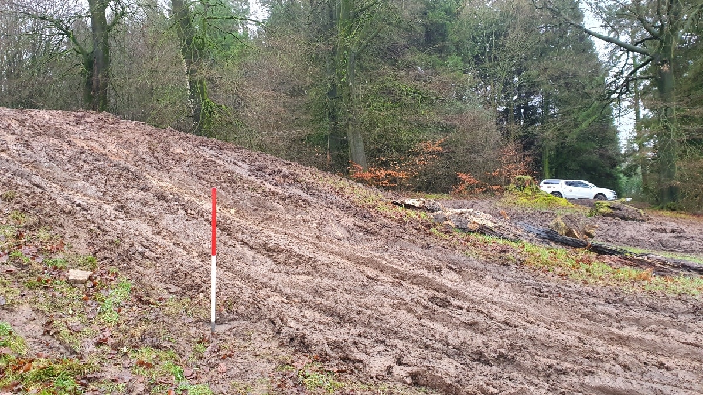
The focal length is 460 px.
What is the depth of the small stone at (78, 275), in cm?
485.2
